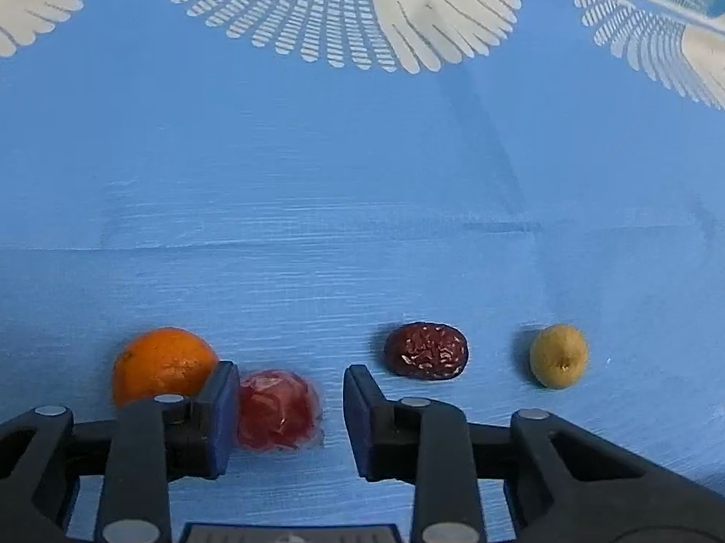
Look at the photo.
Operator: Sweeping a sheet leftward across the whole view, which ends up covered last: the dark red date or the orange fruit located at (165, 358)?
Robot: the orange fruit
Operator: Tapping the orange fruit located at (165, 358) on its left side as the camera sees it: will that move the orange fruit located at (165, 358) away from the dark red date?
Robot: no
